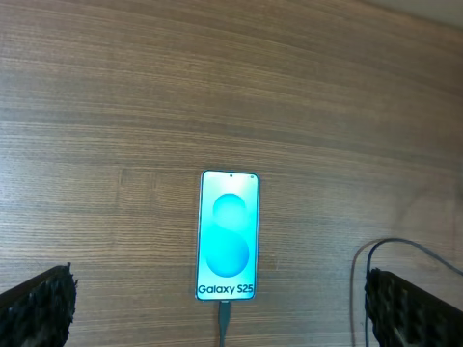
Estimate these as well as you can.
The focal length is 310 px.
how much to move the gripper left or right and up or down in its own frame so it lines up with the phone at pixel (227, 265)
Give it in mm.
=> Right: 1 mm, down: 178 mm.
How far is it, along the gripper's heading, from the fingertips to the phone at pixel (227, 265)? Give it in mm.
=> 203 mm.
